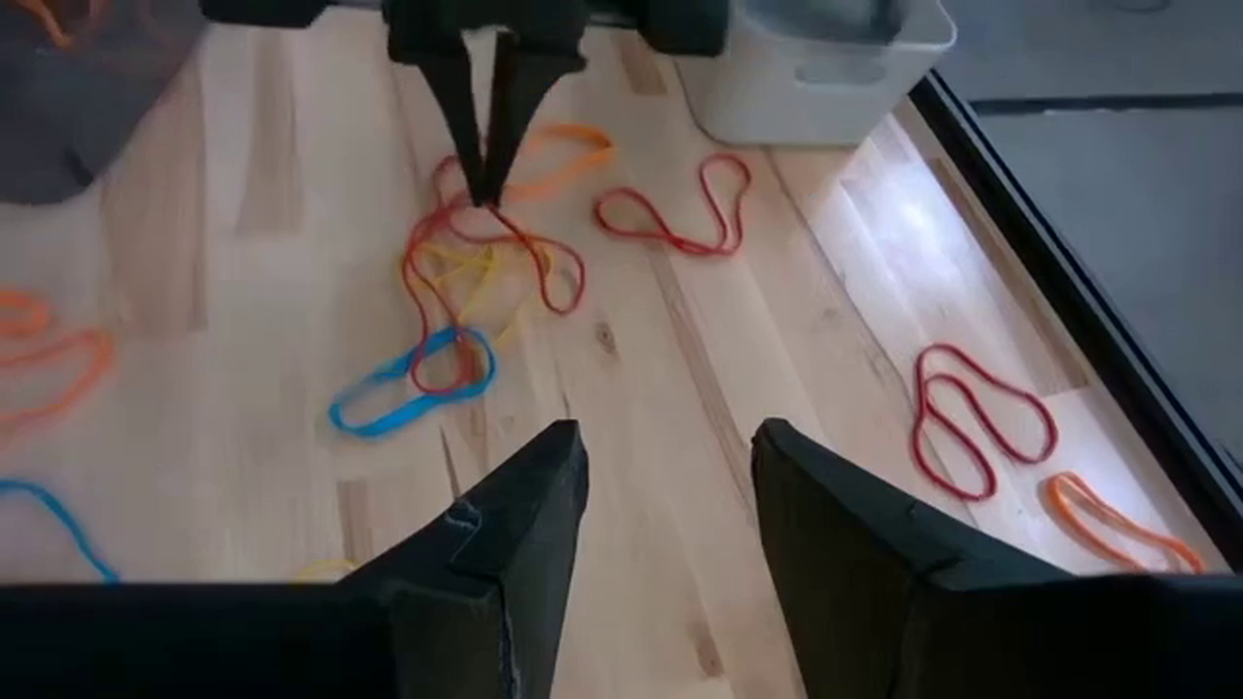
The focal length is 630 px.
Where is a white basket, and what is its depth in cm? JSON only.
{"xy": [791, 90], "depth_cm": 35.4}
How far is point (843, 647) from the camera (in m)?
0.074
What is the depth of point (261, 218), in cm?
30.3
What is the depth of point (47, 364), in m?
0.252
